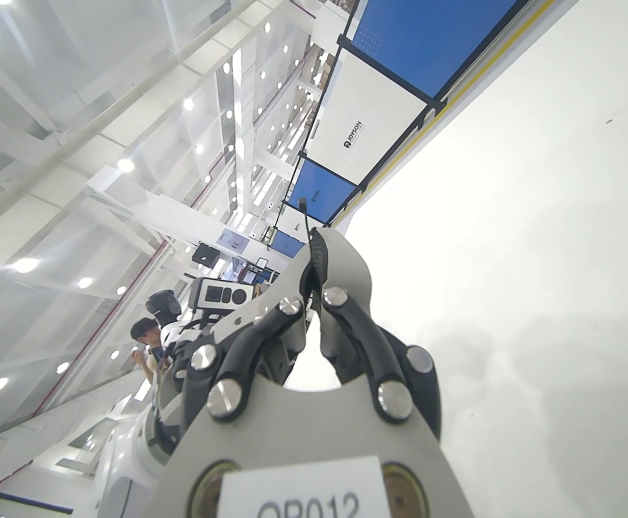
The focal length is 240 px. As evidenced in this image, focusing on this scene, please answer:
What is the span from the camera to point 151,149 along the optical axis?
18.291 ft

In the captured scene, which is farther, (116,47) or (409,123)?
(116,47)

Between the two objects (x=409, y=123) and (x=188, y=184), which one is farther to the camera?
(x=188, y=184)

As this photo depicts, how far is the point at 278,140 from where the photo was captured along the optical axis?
7.350 meters

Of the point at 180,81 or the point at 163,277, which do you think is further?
the point at 163,277

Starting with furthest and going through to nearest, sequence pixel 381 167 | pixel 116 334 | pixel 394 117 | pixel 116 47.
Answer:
pixel 116 334
pixel 116 47
pixel 381 167
pixel 394 117

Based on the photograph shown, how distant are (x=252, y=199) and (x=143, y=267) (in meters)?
3.754

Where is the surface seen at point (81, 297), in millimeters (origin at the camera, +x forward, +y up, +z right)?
(5154, -1179, -5623)

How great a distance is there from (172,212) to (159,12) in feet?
14.189

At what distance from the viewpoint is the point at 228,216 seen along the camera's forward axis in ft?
24.271

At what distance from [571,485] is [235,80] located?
8681 millimetres

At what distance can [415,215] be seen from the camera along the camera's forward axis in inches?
14.32

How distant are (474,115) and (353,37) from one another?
87.67 inches

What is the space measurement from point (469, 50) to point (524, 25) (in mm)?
363

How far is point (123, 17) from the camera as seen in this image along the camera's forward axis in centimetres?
421.1

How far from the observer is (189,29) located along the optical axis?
5507 mm

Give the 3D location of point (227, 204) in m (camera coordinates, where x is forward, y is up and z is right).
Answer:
(7.405, 1.464, -2.998)

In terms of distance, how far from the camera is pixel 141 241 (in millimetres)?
6006

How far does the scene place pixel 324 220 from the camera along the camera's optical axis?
14.480ft

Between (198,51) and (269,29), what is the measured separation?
2.626 meters

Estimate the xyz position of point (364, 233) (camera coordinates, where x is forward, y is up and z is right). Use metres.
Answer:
(0.552, 0.036, 0.121)

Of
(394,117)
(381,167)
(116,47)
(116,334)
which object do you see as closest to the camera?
(394,117)

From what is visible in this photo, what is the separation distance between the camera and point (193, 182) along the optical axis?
6972 mm
